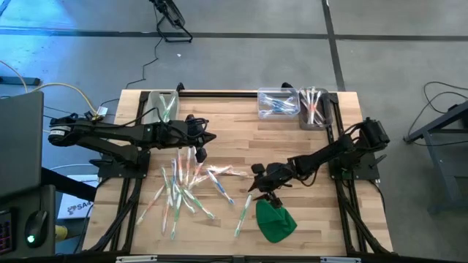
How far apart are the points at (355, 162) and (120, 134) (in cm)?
83.7
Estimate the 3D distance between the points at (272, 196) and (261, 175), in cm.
9.0
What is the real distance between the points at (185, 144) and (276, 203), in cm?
39.4
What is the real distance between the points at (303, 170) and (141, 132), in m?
0.555
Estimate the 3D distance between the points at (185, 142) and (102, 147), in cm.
29.5
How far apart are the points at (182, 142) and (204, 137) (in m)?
0.081
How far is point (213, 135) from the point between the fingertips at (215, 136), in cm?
1.3
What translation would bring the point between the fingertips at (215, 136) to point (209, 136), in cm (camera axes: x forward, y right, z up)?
-3.0, -1.9, -0.2
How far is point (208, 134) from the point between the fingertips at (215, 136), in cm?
3.7
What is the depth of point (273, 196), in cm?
88.7
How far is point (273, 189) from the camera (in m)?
0.833
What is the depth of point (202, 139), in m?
0.832
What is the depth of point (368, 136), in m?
0.685
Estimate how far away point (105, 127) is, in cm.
70.4
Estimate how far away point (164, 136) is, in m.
0.733
